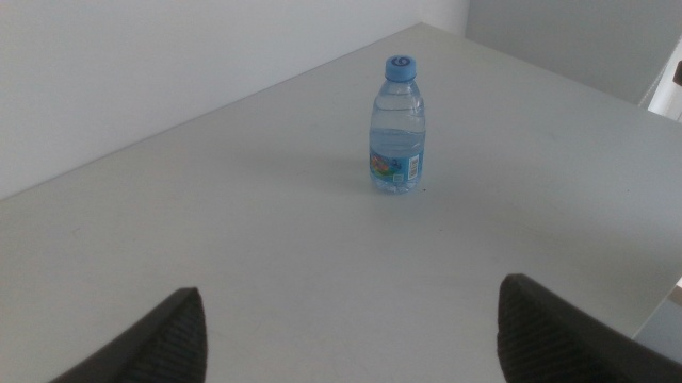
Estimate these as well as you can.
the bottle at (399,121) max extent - 6 in
